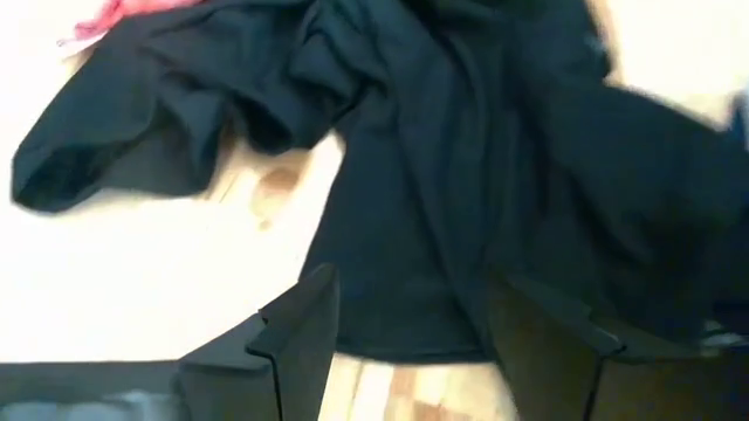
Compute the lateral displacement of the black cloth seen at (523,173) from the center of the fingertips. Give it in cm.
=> 5.3 centimetres right
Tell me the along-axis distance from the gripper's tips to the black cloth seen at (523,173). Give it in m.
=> approx. 0.069 metres
